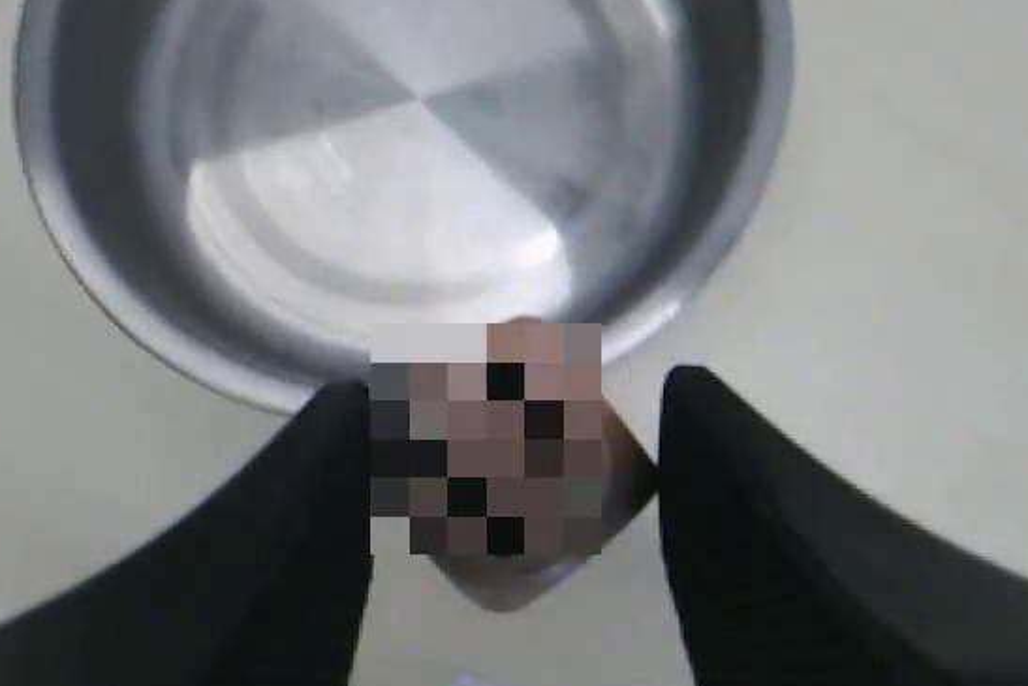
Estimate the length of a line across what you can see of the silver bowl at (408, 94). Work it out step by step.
Real size ~ 17.7 cm
Edge pixels: (15, 111), (784, 111)
Size in the image = 784 - 15 = 769 px
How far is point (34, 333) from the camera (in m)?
0.250
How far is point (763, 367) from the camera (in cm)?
24.7
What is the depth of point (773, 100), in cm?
21.3
